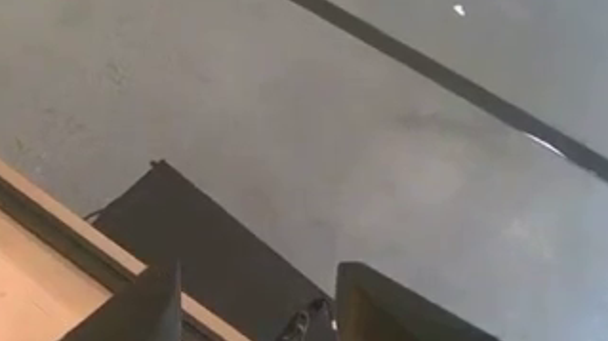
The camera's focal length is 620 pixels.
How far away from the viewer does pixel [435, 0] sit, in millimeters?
2007 mm

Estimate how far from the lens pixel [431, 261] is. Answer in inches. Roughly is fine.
60 in

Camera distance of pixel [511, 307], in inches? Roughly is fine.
60 in

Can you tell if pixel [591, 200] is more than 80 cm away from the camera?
yes

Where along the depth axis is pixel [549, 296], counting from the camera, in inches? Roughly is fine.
62 in

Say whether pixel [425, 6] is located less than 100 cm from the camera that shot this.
no

